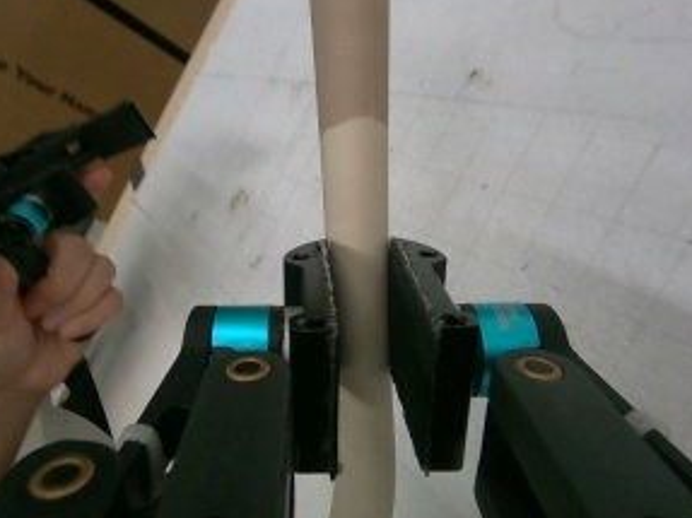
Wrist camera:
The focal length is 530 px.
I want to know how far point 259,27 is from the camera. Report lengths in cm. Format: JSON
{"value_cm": 38.4}
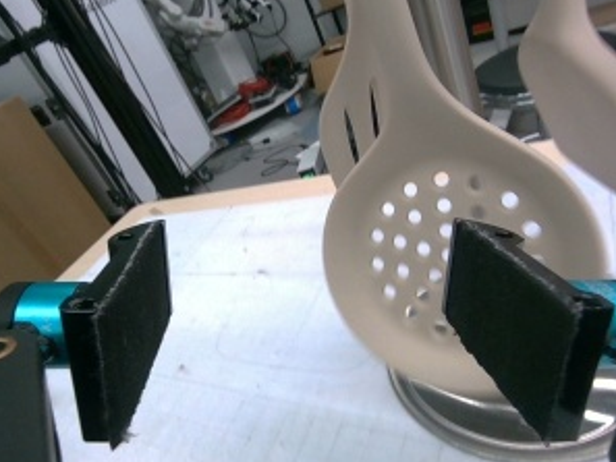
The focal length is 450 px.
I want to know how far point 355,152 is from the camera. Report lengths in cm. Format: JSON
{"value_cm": 19.2}
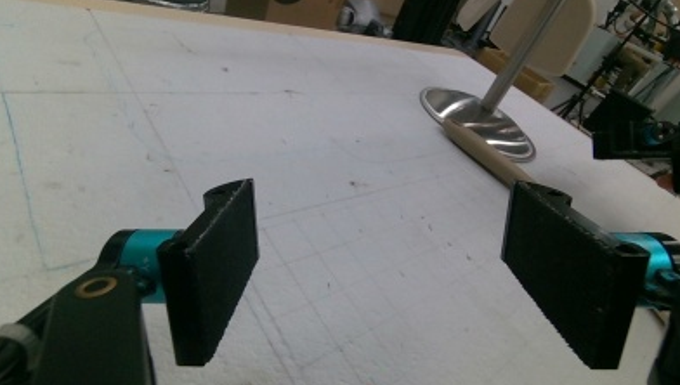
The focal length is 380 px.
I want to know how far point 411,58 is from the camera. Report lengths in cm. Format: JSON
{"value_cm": 59.7}
